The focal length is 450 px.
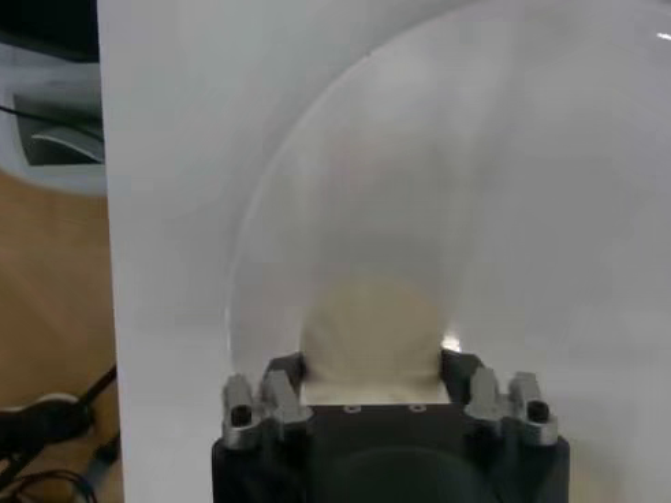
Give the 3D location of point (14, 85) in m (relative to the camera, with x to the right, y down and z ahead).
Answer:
(-0.526, -0.272, 0.758)

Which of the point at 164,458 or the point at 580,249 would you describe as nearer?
the point at 580,249

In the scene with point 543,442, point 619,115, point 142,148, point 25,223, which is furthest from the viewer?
point 25,223

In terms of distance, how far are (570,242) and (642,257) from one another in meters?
0.04

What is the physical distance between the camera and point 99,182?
802 mm

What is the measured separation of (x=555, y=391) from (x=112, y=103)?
28.4 centimetres

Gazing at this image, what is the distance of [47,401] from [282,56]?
117.4 cm

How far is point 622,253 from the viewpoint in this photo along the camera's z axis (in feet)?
0.71

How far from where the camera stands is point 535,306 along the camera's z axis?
228mm

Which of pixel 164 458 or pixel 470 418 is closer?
pixel 470 418

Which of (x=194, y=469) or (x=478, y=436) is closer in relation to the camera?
(x=478, y=436)

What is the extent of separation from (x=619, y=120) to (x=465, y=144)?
0.07 metres

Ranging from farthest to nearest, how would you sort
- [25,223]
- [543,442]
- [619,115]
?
[25,223], [619,115], [543,442]

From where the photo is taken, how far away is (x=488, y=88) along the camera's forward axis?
0.687 feet

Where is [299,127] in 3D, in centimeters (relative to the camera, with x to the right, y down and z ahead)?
(-1.7, -5.9, 21.6)

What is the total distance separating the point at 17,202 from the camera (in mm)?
1053

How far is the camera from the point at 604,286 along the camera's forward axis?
0.22 m

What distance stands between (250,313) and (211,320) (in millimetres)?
34

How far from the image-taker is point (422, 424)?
151mm

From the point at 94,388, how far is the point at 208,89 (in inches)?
32.34

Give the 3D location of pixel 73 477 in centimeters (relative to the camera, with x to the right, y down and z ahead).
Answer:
(-61.6, 53.1, 106.2)

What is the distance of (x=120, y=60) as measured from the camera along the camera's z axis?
0.807 feet

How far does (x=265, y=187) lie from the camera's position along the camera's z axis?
0.728 feet
